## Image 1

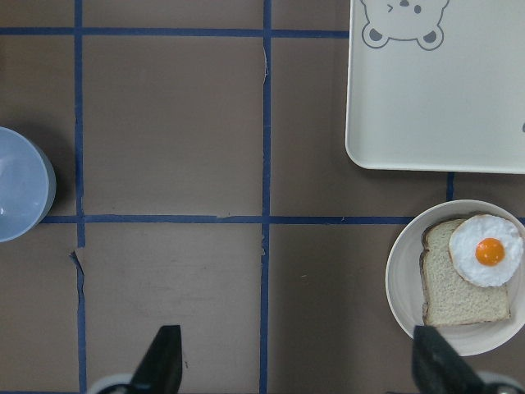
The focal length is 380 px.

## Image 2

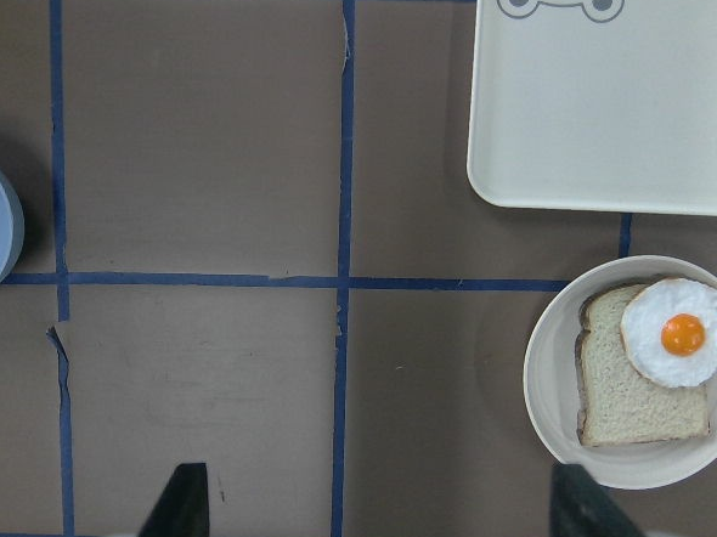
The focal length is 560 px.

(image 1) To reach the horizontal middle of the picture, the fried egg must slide left.
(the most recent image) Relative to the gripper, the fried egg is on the right.
